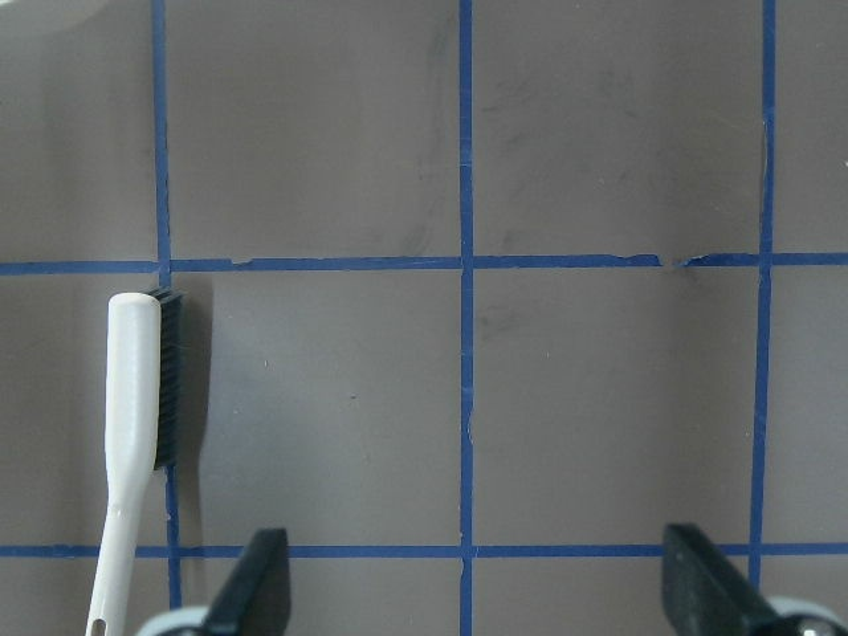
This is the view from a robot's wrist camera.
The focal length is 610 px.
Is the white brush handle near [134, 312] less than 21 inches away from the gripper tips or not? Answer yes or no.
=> Yes
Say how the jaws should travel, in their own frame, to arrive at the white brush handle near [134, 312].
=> Left: 8.8 inches; up: 1.4 inches; forward: 11.3 inches
